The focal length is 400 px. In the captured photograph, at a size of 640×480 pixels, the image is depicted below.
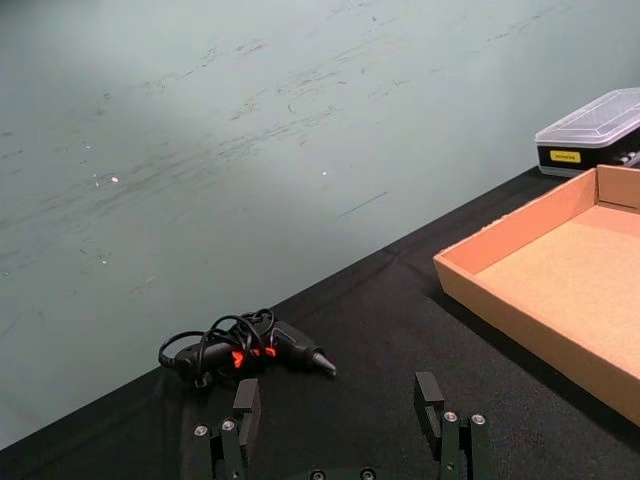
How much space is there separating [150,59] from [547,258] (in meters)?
0.593

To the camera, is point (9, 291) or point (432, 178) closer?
point (9, 291)

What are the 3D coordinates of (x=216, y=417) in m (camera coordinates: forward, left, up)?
(0.335, 0.090, -0.157)

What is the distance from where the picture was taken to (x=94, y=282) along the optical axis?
0.661 meters

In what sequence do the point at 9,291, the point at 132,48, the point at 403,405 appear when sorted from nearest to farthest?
the point at 403,405 → the point at 132,48 → the point at 9,291

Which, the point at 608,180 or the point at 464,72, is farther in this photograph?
the point at 464,72

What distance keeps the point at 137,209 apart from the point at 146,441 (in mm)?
407

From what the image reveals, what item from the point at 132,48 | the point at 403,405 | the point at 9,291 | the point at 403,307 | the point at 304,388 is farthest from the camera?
the point at 9,291

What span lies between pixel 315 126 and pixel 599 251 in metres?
0.481

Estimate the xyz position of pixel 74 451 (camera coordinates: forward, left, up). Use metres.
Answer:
(0.360, 0.228, -0.201)

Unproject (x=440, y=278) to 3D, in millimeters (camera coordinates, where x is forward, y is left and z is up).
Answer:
(364, -110, -41)

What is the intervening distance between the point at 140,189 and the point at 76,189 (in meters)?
0.093

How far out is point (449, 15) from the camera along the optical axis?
0.704 meters

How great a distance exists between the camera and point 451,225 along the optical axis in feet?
1.539

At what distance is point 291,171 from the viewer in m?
0.705

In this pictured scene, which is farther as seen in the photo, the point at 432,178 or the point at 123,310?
the point at 432,178

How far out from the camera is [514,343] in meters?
0.289

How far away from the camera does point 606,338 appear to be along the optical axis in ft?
0.857

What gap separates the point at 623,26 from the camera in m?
0.822

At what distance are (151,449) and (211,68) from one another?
530mm

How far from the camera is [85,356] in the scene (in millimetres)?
695

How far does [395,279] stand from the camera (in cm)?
41.6

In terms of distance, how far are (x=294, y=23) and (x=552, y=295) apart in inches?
21.83
